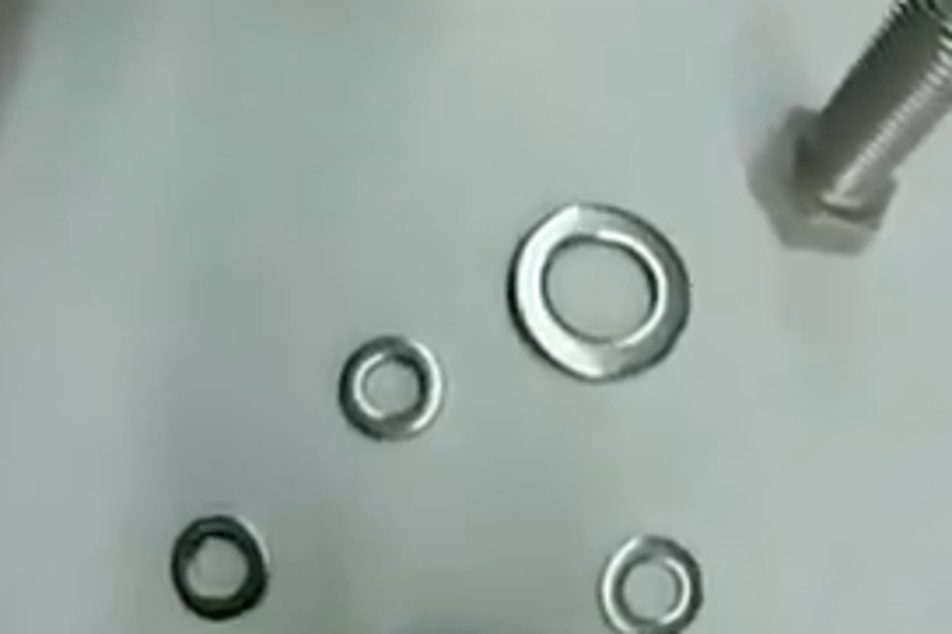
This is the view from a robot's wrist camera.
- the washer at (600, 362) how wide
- roughly 1.4 inches
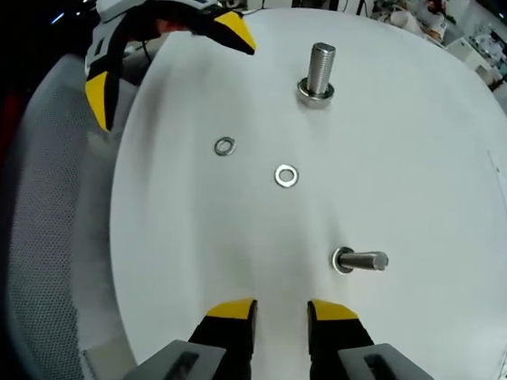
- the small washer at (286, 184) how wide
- roughly 0.7 inches
